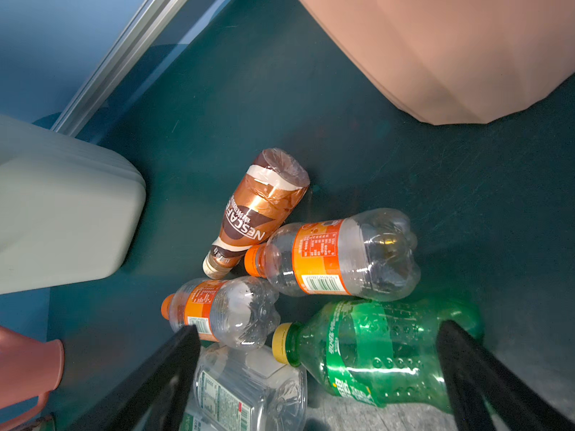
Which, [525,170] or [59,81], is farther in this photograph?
[59,81]

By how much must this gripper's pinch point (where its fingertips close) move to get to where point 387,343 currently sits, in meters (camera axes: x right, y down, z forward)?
(0.057, 0.031, 0.056)

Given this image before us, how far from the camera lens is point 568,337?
139 mm

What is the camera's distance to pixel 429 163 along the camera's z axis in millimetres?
195

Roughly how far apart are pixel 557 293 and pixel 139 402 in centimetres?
22.7

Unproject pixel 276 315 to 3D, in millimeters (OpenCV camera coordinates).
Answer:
(-10, 95, 256)

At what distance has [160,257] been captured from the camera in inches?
16.34

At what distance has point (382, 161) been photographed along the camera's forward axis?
21.9 centimetres

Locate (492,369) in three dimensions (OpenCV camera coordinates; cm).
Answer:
(5.5, 3.9, 6.2)

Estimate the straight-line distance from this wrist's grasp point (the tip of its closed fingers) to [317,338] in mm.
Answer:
95

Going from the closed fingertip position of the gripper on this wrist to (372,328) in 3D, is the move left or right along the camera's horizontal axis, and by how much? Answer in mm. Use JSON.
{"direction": "right", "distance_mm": 50}

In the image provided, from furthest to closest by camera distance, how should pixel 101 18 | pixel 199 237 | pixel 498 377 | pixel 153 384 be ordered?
1. pixel 101 18
2. pixel 199 237
3. pixel 153 384
4. pixel 498 377

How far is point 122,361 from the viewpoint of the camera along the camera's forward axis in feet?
1.459

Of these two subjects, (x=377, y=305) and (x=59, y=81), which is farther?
(x=59, y=81)

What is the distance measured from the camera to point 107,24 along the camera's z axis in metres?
0.398

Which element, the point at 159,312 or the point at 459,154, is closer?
the point at 459,154

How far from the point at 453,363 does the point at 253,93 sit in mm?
345

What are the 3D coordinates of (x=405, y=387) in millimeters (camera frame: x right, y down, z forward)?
(71, 96, 144)

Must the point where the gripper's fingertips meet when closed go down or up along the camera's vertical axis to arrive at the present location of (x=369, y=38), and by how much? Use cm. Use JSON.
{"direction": "up", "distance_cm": 11.9}

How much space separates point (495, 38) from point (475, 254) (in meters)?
0.143

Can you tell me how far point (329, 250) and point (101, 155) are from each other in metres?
0.448

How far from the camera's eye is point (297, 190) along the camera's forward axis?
0.721 ft

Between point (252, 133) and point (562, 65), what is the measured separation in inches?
11.36

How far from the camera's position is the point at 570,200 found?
5.59 inches

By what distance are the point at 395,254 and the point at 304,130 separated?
0.172m

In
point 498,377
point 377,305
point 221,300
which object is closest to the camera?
point 498,377

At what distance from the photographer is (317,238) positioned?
190 mm
